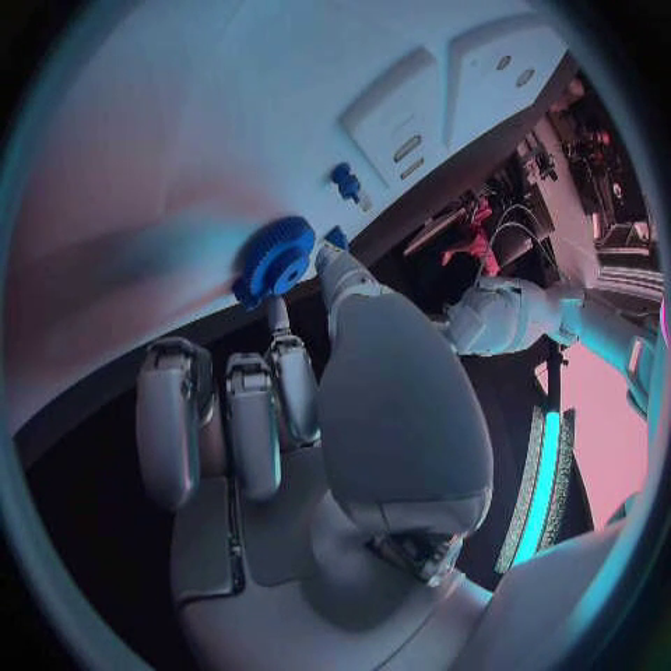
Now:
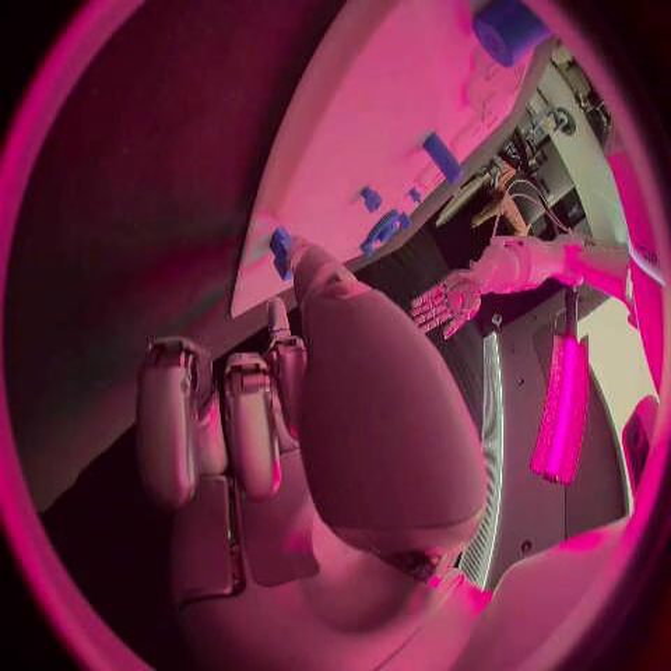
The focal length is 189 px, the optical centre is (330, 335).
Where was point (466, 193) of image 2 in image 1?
[437, 226]
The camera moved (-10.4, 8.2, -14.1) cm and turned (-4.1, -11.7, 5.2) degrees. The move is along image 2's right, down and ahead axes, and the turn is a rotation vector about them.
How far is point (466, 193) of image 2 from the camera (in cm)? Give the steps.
Same point in image 1: (437, 226)
Lens distortion: too large to triangulate
Depth ≈ 111.7 cm
